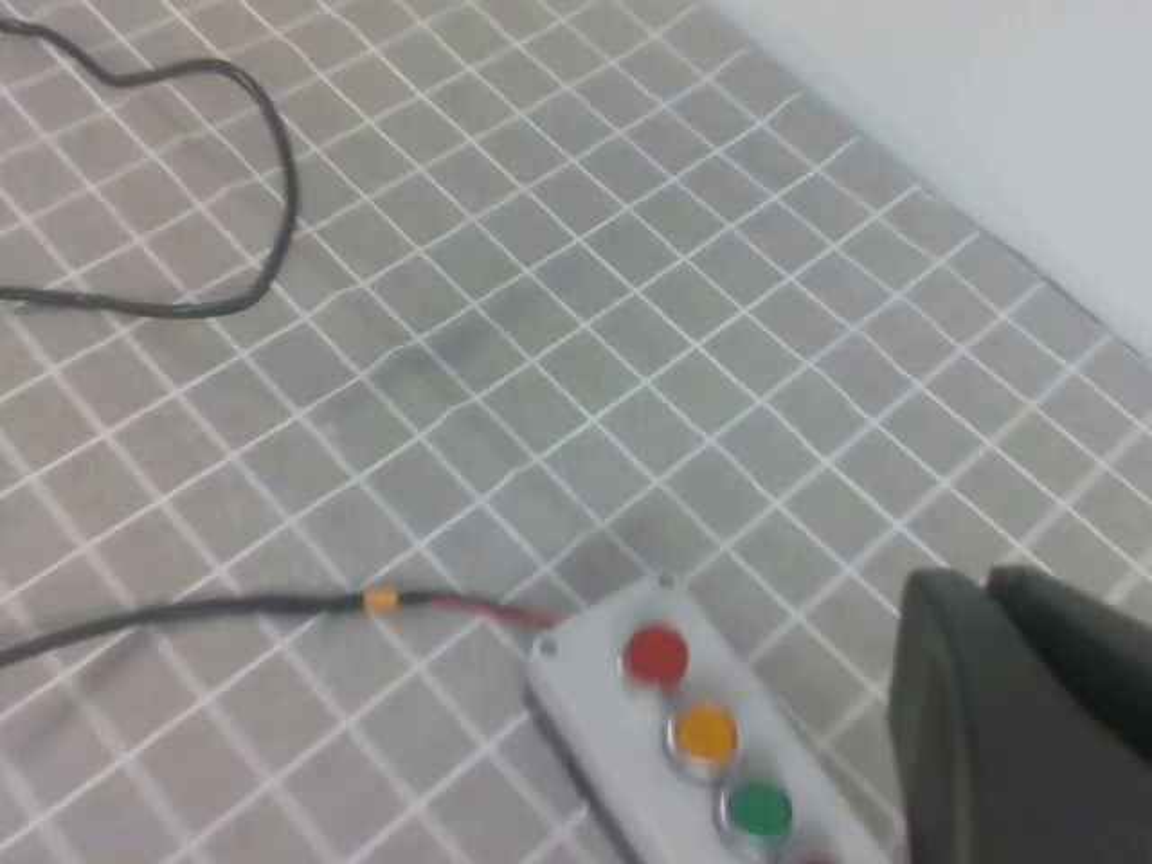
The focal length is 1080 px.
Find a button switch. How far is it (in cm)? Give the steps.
Location: (654, 661)
Edges: (621, 657), (686, 657)
Size in pixels = 686 − 621 = 65 px
Real size ≈ 2.5 cm
Distance = focal length × real size / size in pixels = 1080 × 2.5 / 65 = 41.5 cm
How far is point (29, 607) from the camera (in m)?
0.495
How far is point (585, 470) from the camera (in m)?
0.557
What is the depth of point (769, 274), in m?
0.636
